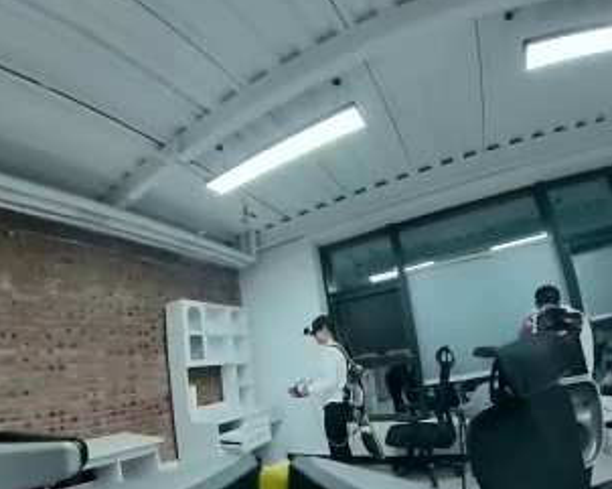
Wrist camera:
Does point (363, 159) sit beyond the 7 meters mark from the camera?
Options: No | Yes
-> No
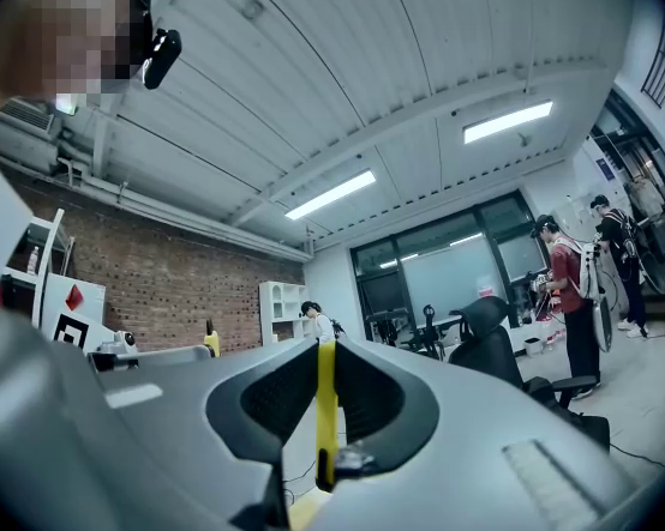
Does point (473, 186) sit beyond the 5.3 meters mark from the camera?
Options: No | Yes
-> No
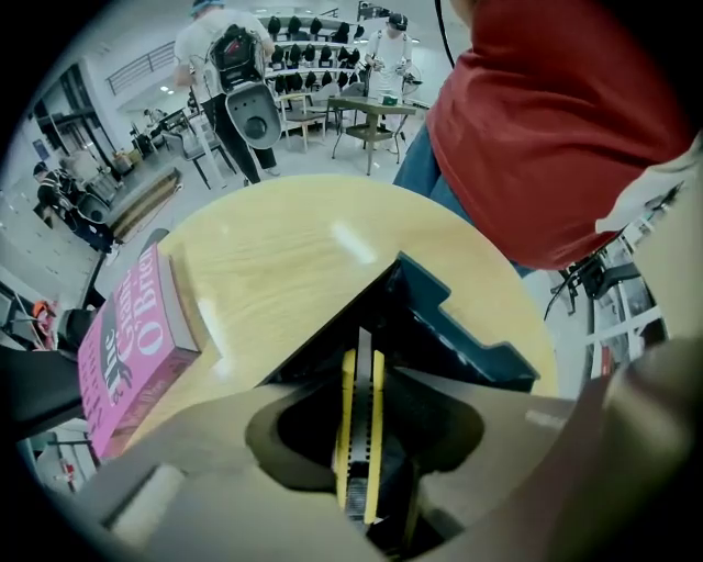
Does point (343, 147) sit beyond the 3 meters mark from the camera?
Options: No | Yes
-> No
